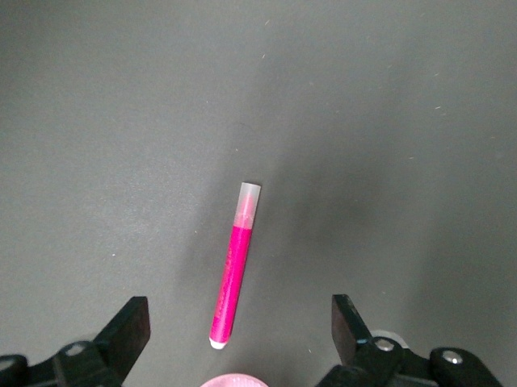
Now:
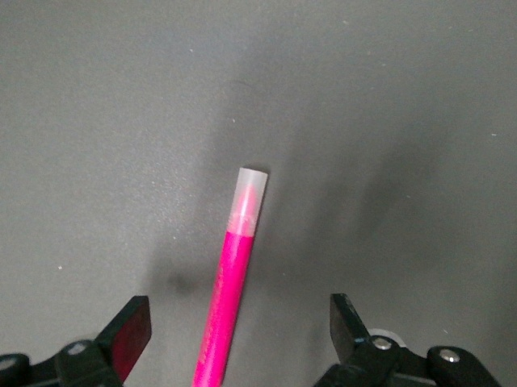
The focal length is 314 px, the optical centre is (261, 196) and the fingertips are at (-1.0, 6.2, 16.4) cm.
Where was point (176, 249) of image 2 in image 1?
[197, 239]
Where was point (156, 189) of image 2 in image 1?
[182, 197]
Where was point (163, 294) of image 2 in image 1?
[187, 270]
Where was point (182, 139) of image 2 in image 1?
[199, 163]
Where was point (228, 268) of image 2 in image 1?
[234, 250]
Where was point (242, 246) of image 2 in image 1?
[244, 235]
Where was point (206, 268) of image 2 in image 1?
[218, 251]
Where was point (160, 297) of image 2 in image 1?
[185, 273]
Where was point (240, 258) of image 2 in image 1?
[243, 243]
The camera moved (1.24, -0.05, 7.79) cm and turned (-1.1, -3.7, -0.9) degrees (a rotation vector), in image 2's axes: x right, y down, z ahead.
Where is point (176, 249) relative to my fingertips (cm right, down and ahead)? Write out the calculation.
Same point in image 1: (197, 239)
Lens distortion: small
Corrected for the turn = (197, 239) rotated by (1.1, 3.7, 0.9) degrees = (217, 232)
Disparity in x = 217 − 176 = 41 px
Pixels from centre = 217 − 261 = -44 px
Depth = (focal length × move right − pixels from centre × move ahead) ÷ disparity = (314 × 1.24 − (-44) × 7.79) ÷ 41 = (389.36 − (-342.76)) ÷ 41 = 732.12 ÷ 41 = 17.9 cm
Right of the camera = (x − centre x) × depth ÷ focal length = (176 − 261) × 17.9 ÷ 314 = -4.8 cm
Down from the camera = (y − centre y) × depth ÷ focal length = (249 − 196) × 17.9 ÷ 314 = 3.0 cm
From the fingertips = (right, down, depth) − fingertips = (-4.8, 3.0, 17.9) − (-1.0, 6.2, 16.4) = (-3.8, -3.2, 1.5) cm
Would the fingertips close on that exact spot? no
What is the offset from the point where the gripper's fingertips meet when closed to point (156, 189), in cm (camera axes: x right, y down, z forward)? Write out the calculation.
Same point in image 1: (182, 197)
Lens distortion: small
Corrected for the turn = (182, 197) rotated by (1.1, 3.7, 0.9) degrees = (203, 190)
Disparity in x = 203 − 156 = 47 px
Pixels from centre = 203 − 261 = -58 px
Depth = (focal length × move right − pixels from centre × move ahead) ÷ disparity = (314 × 1.24 − (-58) × 7.79) ÷ 47 = (389.36 − (-451.82)) ÷ 47 = 841.18 ÷ 47 = 17.9 cm
Right of the camera = (x − centre x) × depth ÷ focal length = (156 − 261) × 17.9 ÷ 314 = -6.0 cm
Down from the camera = (y − centre y) × depth ÷ focal length = (189 − 196) × 17.9 ÷ 314 = -0.4 cm
From the fingertips = (right, down, depth) − fingertips = (-6.0, -0.4, 17.9) − (-1.0, 6.2, 16.4) = (-5.0, -6.6, 1.5) cm
Would the fingertips close on that exact spot? no
